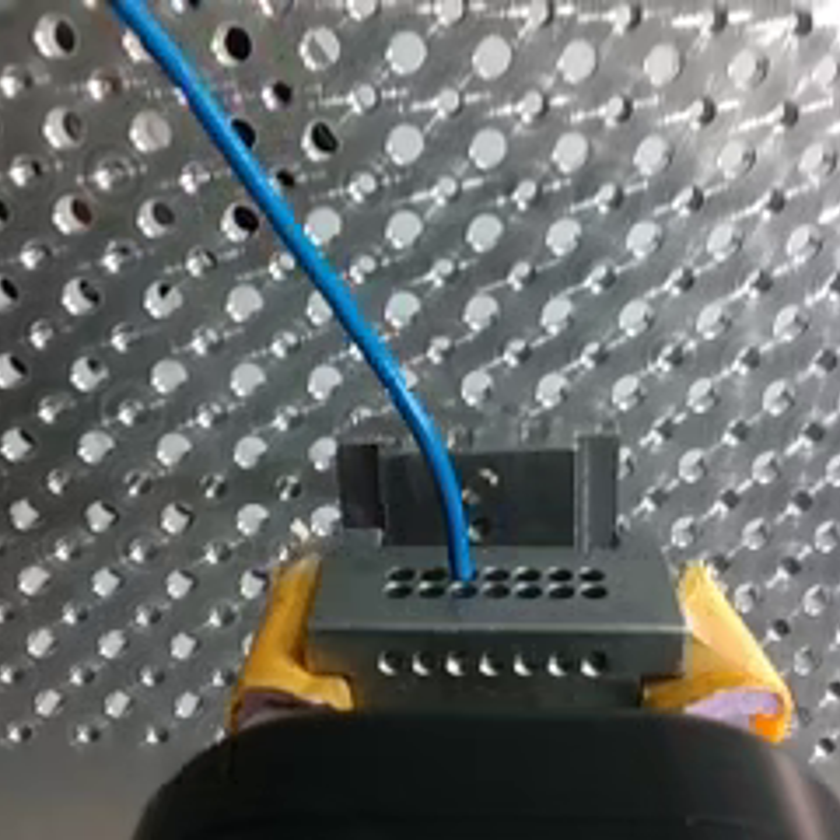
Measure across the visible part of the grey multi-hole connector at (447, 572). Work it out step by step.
Physical span: about 4.0 cm
Edge pixels: (323, 572), (666, 572)
Span in pixels = 666 - 323 = 343 px
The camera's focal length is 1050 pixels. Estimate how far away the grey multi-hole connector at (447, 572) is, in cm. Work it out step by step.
Depth = focal length * physical span / span in pixels = 1050 * 4.0 / 343 = 12.2 cm
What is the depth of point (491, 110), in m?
0.251
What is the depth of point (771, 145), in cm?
25.6
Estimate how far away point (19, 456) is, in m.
0.282
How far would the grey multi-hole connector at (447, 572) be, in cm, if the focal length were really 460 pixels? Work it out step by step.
Depth = focal length * physical span / span in pixels = 460 * 4.0 / 343 = 5.4 cm
